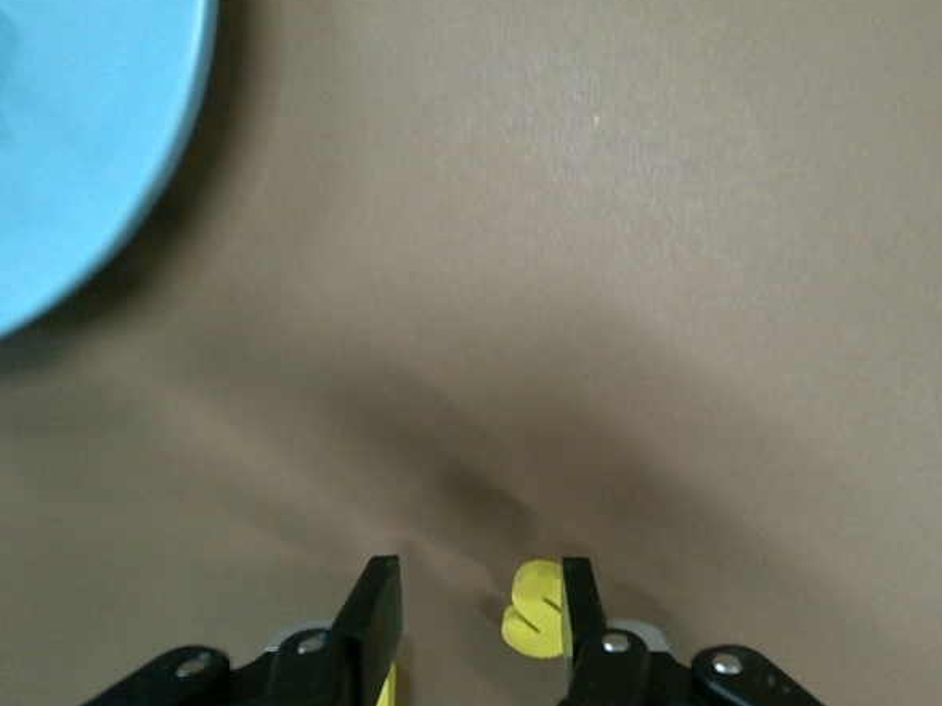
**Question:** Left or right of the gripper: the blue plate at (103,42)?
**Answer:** left

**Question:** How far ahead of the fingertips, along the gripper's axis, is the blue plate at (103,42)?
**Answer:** 0.009m

